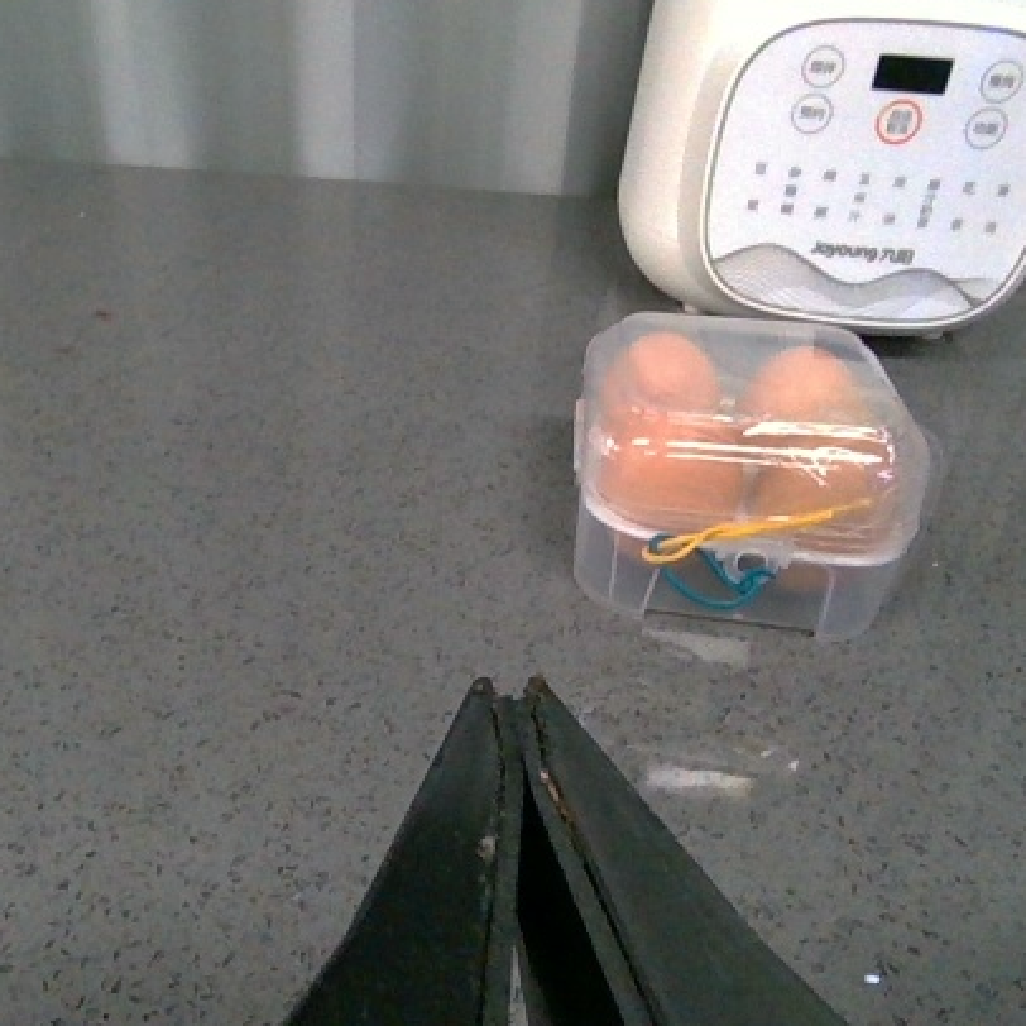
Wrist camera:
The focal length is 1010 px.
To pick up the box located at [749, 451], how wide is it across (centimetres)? Approximately 10.3 centimetres
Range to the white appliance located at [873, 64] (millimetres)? Approximately 437 millimetres
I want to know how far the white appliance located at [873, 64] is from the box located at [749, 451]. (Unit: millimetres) Approximately 249 millimetres
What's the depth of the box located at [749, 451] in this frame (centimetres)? Approximately 29.6 centimetres
